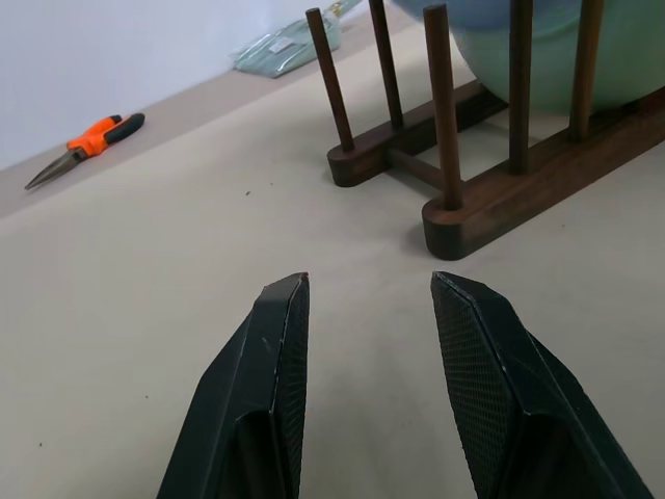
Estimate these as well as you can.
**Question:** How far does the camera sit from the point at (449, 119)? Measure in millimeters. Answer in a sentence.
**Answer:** The range from the camera to the point at (449, 119) is 153 millimeters.

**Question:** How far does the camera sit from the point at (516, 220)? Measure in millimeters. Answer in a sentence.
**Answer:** The range from the camera to the point at (516, 220) is 182 millimeters.

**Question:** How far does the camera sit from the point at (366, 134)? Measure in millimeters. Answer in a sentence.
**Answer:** The range from the camera to the point at (366, 134) is 259 millimeters.

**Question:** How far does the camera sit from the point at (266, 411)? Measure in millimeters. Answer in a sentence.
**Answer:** The range from the camera to the point at (266, 411) is 61 millimeters.

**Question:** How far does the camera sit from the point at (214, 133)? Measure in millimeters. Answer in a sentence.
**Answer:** The range from the camera to the point at (214, 133) is 398 millimeters.

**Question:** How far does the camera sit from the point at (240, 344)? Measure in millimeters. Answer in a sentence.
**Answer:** The range from the camera to the point at (240, 344) is 73 millimeters.

